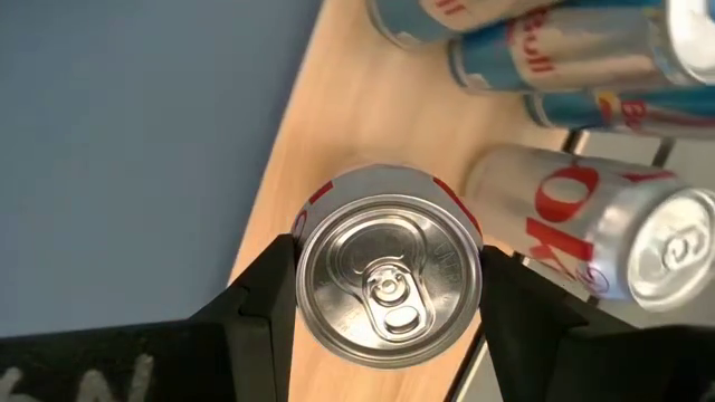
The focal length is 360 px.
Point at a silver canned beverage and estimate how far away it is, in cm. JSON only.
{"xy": [388, 236], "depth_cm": 9.9}
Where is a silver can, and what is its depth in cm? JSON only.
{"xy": [416, 22], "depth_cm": 17.1}
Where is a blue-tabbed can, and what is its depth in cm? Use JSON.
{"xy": [619, 45], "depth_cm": 11.9}
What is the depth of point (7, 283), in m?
0.226
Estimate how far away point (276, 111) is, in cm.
26.0
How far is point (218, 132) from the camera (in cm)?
25.0
